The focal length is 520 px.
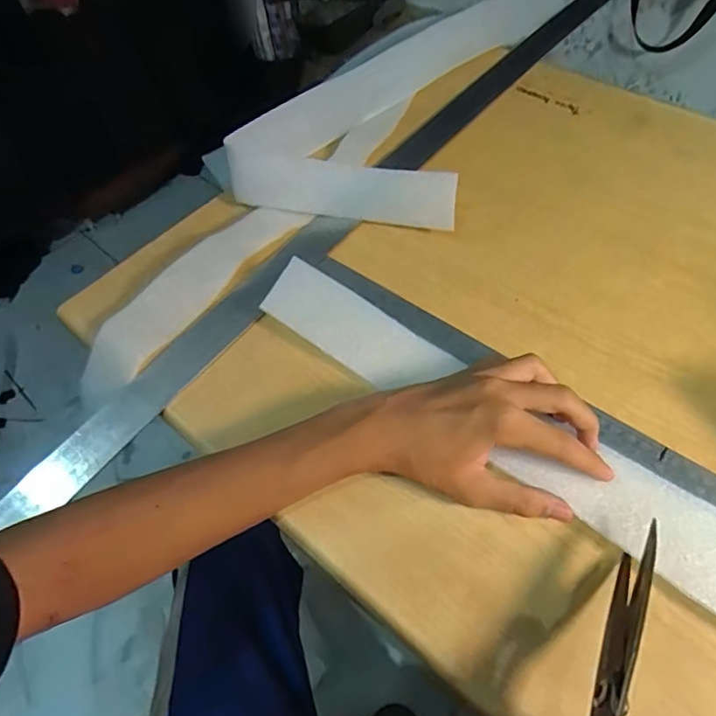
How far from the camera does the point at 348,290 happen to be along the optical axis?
0.404 m

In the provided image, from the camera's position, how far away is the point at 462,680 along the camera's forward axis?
0.274m

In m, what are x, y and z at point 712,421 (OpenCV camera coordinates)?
(0.237, 0.043, 0.340)

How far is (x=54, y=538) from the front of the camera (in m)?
0.301

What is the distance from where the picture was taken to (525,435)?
295 mm

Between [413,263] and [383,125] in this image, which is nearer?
[413,263]

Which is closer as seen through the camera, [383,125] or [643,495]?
[643,495]

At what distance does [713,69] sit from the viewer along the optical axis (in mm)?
1075

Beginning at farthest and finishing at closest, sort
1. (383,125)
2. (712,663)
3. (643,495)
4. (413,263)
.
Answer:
(383,125)
(413,263)
(643,495)
(712,663)

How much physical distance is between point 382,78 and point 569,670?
54.8 centimetres

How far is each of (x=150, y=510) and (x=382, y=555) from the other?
0.136 m

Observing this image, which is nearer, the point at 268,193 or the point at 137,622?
the point at 268,193

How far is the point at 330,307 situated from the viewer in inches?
15.72

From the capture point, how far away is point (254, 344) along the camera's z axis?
402 mm

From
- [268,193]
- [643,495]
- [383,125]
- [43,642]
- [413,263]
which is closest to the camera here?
[643,495]

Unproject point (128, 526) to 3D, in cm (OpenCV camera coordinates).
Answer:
(-12.7, 9.4, 29.6)

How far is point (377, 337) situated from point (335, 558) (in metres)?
0.158

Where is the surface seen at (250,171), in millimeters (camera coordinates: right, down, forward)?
(-101, -176, 489)

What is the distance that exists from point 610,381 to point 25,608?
384mm

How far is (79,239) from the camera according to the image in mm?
1724

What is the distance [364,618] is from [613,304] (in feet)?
2.515

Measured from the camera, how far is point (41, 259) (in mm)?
1725

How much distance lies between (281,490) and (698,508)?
0.821 ft
